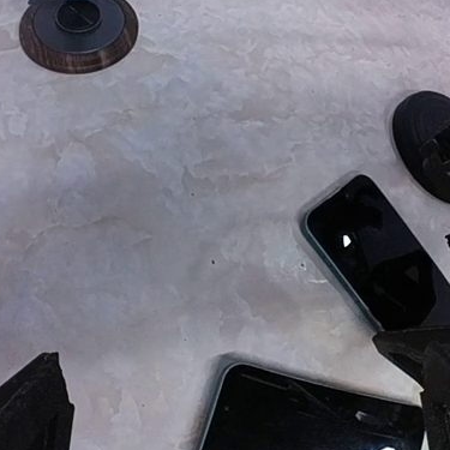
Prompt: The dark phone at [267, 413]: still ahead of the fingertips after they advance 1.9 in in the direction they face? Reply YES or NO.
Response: YES

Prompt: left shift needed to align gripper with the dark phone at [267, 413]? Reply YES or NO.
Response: NO

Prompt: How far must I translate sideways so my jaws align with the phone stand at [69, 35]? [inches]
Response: left: 4.9 in

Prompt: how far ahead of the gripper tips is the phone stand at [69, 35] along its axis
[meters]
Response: about 0.235 m

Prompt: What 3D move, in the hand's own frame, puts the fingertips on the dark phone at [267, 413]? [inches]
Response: right: 0.5 in, down: 4.9 in, forward: 2.5 in

